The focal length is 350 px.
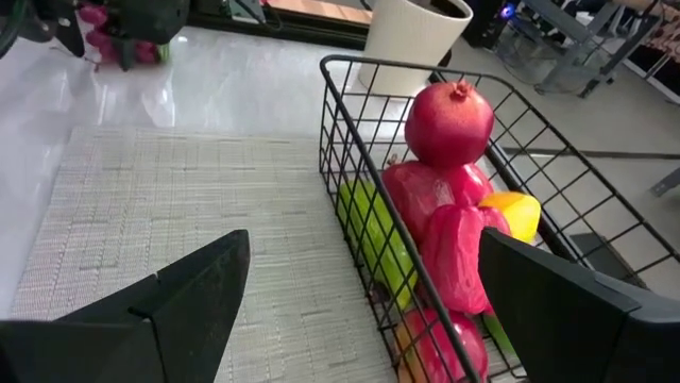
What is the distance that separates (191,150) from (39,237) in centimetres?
13.9

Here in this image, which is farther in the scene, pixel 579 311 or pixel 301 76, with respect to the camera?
pixel 301 76

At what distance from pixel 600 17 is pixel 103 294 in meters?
3.48

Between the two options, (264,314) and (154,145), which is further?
(154,145)

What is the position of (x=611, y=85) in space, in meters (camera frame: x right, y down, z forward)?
(2.849, -1.094, 3.589)

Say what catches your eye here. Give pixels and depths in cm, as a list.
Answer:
- pomegranate (449, 123): 29.5 cm

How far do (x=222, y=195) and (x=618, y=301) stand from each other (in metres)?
0.30

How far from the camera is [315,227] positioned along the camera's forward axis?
12.76 inches

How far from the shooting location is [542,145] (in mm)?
2329

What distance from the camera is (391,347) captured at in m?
0.27

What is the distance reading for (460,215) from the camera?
0.25m

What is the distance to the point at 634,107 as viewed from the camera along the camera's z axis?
3338 millimetres

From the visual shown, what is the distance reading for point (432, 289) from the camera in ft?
0.54

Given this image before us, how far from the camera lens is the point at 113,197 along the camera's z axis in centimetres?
28.5

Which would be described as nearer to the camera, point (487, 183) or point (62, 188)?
point (62, 188)

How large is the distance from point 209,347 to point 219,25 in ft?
1.71

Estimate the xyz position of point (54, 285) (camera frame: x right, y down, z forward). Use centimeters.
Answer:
(-19.0, 6.4, 23.1)

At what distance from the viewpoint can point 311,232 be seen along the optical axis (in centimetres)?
31.9
